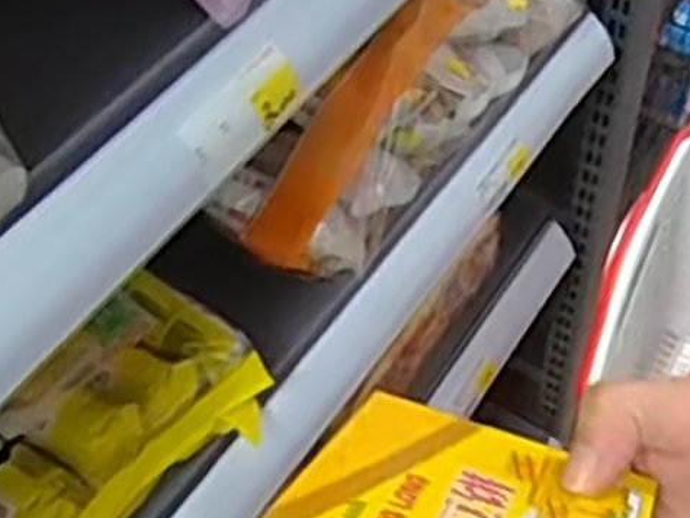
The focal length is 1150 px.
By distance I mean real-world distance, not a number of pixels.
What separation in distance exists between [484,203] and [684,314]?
0.34 meters

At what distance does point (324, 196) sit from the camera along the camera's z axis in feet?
2.10

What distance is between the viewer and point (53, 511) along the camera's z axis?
0.55m

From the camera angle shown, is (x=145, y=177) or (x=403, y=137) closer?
(x=145, y=177)

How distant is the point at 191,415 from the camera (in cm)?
59.2

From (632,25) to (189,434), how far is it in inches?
19.00

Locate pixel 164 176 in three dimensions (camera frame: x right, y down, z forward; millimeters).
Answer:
(-67, -31, 438)

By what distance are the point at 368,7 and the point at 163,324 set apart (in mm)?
200

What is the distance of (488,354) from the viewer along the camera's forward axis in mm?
964

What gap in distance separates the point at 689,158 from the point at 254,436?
446 millimetres

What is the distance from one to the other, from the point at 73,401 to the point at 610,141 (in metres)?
0.55

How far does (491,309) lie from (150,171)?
22.99 inches

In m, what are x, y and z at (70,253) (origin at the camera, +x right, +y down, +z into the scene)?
(-0.099, -0.003, 0.434)

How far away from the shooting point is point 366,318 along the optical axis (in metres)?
0.68

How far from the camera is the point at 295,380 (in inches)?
25.58

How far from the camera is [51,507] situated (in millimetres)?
554

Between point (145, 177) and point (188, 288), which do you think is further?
point (188, 288)

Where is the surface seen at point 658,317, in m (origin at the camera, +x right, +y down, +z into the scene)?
(0.279, 0.053, 1.012)

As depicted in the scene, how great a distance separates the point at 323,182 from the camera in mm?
638

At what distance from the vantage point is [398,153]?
693 mm
